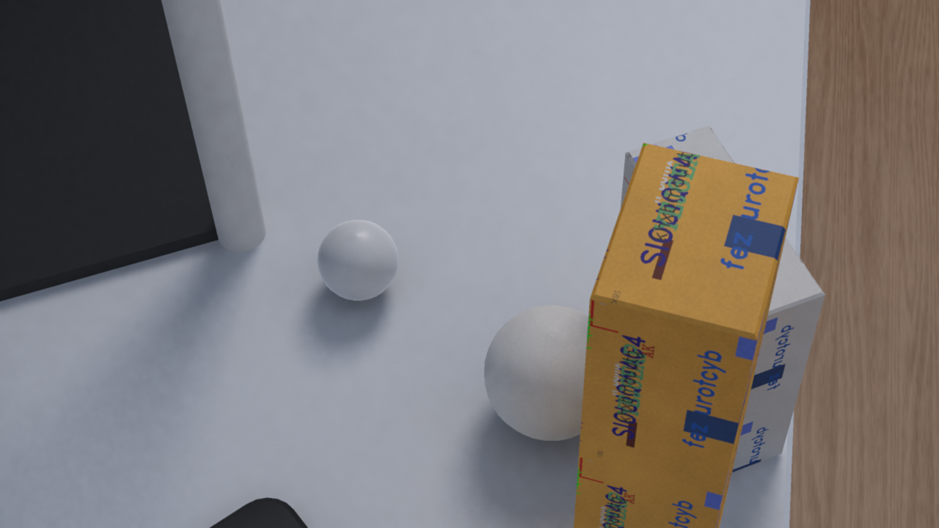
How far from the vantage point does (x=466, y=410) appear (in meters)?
0.510

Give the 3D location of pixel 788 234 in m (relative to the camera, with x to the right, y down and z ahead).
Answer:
(0.113, -0.011, 0.552)

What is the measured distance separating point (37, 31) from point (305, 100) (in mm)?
113

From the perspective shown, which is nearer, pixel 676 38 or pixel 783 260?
pixel 783 260

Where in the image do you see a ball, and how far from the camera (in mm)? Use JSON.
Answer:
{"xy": [357, 259], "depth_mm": 517}

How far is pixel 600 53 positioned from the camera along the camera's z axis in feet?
1.996

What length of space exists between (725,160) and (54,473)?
0.768ft

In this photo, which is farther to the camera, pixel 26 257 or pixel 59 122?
pixel 59 122

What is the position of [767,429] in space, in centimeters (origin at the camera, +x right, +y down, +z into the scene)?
(9.2, 5.1, 47.9)

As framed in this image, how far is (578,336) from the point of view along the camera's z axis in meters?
0.477

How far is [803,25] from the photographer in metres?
0.616

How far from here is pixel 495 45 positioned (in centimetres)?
61.3

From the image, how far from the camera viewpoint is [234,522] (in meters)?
0.477

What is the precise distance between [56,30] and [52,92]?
0.034 m

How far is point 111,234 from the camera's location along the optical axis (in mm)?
550

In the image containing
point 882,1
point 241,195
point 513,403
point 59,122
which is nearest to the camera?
point 513,403

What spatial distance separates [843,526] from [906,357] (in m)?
0.179

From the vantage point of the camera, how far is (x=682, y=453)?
1.188 feet
